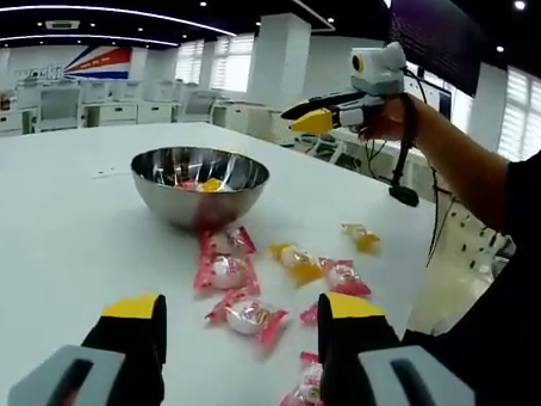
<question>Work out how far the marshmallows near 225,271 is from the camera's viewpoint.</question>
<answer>0.259 metres</answer>
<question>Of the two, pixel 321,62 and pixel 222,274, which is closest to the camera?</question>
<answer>pixel 222,274</answer>
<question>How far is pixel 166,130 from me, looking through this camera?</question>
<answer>0.963 metres</answer>
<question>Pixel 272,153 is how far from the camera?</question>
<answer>0.870 metres</answer>
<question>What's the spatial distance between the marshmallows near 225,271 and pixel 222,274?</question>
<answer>0.005 metres</answer>
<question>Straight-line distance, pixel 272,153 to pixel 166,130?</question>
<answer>0.471 metres</answer>
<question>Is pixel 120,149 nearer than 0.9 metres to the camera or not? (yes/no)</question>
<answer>yes</answer>
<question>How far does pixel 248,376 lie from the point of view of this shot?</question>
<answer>0.170 metres</answer>
